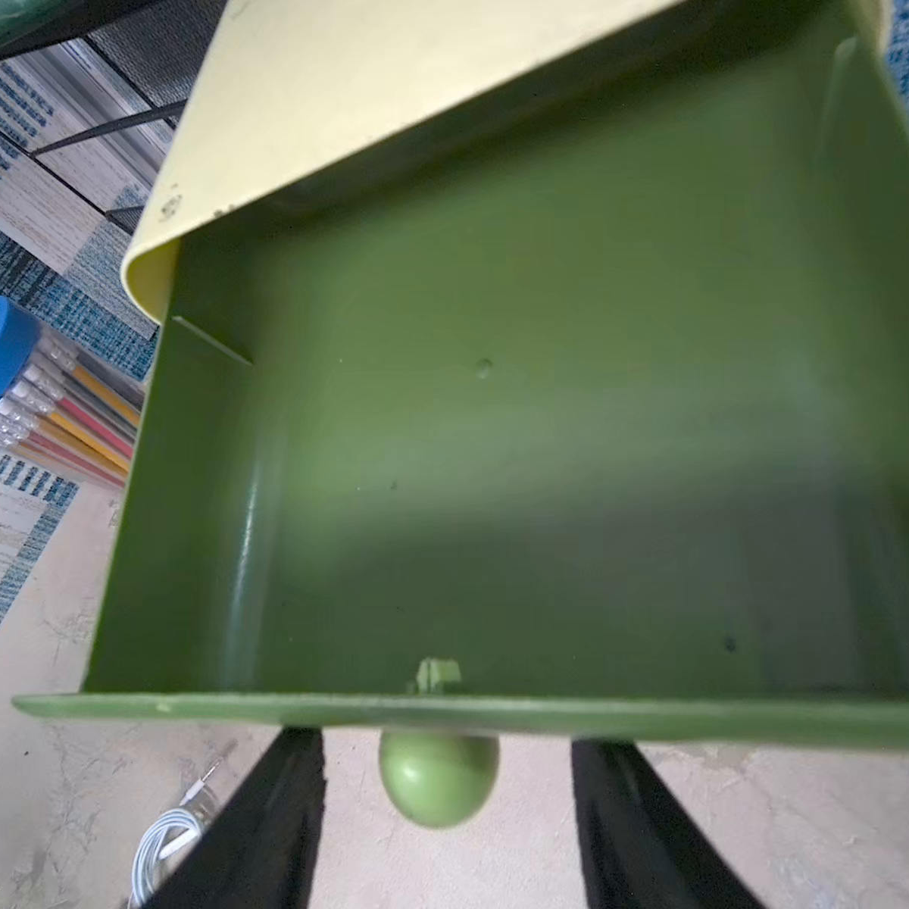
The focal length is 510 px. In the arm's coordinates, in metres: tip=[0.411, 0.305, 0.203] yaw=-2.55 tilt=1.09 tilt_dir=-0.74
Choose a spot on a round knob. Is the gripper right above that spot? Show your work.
Round knob: pixel (437, 779)
Where the gripper would land: (452, 741)
Offset right in the image ≈ -0.005 m
Offset up in the image ≈ -0.005 m
Image right, in the arm's axes = (cos(yaw), sin(yaw)) = (cos(-2.55), sin(-2.55)) = (-0.830, -0.558)
Image up, in the arm's axes = (-sin(yaw), cos(yaw)) = (0.558, -0.830)
Move = offset right * image right + offset up * image up = -0.005 * (-0.830, -0.558) + (-0.005) * (0.558, -0.830) = (0.001, 0.007) m
New position = tip + move = (0.411, 0.305) + (0.001, 0.007) = (0.412, 0.312) m
Distance to move = sqrt(0.001^2 + 0.007^2) = 0.007 m
Lined up (within 0.02 m)? 0.007 < 0.02, so yes
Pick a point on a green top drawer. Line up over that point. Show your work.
Green top drawer: pixel (596, 432)
Where the gripper would land: (452, 741)
Offset right in the image ≈ 0.033 m
Offset up in the image ≈ 0.063 m
Image right, in the arm's axes = (cos(yaw), sin(yaw)) = (cos(-2.55), sin(-2.55)) = (-0.830, -0.558)
Image up, in the arm's axes = (-sin(yaw), cos(yaw)) = (0.558, -0.830)
Move = offset right * image right + offset up * image up = 0.033 * (-0.830, -0.558) + 0.063 * (0.558, -0.830) = (0.008, -0.071) m
New position = tip + move = (0.411, 0.305) + (0.008, -0.071) = (0.419, 0.234) m
Distance to move = sqrt(0.008^2 + (-0.071)^2) = 0.071 m
Lined up to begin with (within 0.02 m)? 0.071 >= 0.02, so no
